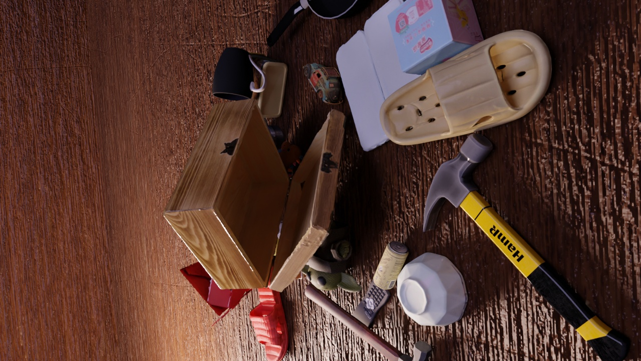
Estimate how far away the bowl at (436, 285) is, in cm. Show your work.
Opposite edges: (432, 253), (432, 326)
Real size ≈ 11.5 cm
Apparent size = 326 − 253 = 73 px
Focal length ≈ 460 px
Distance from the camera = focal length × real size ÷ apparent size = 460 × 11.5 ÷ 73 = 72.5 cm
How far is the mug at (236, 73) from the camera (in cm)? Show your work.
Opposite edges: (213, 78), (264, 78)
Real size ≈ 11.0 cm
Apparent size = 264 − 213 = 51 px
Distance from the camera = focal length × real size ÷ apparent size = 460 × 11.0 ÷ 51 = 99.2 cm
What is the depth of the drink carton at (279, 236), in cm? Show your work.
Opposite edges: (280, 222), (299, 277)
Real size ≈ 13.1 cm
Apparent size = √((299 − 280)² + (277 − 222)²) = 58 px
Distance from the camera = focal length × real size ÷ apparent size = 460 × 13.1 ÷ 58 = 103.9 cm
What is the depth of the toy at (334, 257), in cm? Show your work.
Opposite edges: (332, 223), (332, 290)
Real size ≈ 13.2 cm
Apparent size = 290 − 223 = 67 px
Distance from the camera = focal length × real size ÷ apparent size = 460 × 13.2 ÷ 67 = 90.6 cm
